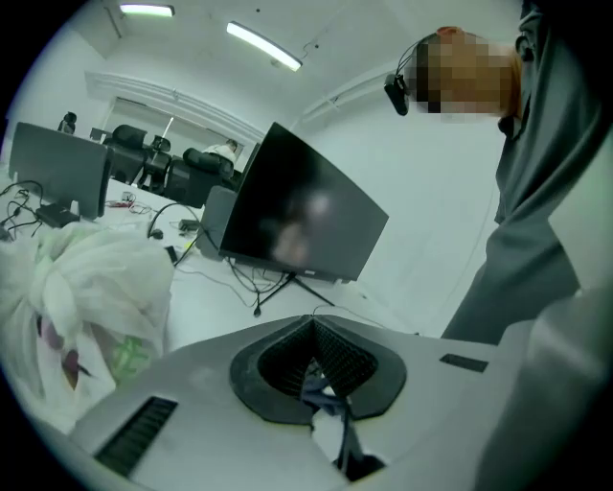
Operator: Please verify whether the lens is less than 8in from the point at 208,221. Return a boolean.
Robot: False
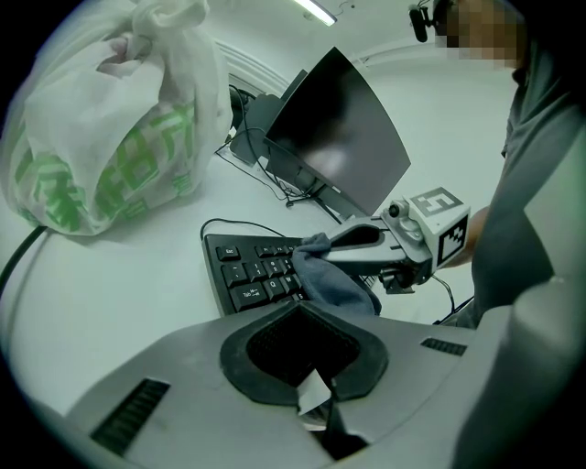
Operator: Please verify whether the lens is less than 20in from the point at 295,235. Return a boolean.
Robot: True
